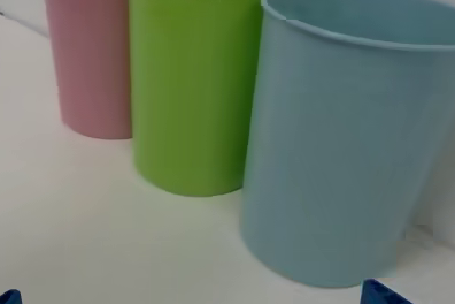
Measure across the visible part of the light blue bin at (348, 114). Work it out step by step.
Actual span ≈ 14.3 cm
Edges: (251, 127), (439, 146)
Span in pixels = √((439 - 251)² + (146 - 127)²) = 189 px
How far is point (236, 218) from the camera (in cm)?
46.9
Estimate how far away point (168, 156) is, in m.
0.475
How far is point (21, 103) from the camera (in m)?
0.650
